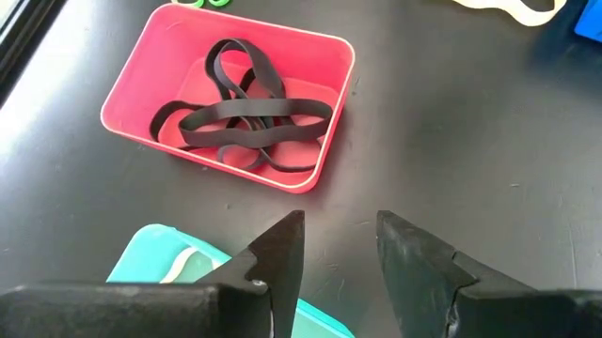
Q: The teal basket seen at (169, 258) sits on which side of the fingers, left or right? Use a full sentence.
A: Relative to my fingers, the teal basket seen at (169, 258) is on my left.
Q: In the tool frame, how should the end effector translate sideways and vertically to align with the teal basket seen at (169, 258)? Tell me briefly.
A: Shift 126 mm left and 104 mm down.
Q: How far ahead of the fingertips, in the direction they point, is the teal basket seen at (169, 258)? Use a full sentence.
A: The teal basket seen at (169, 258) lies ahead of the gripper tips, along the gripper axis, by 122 mm.
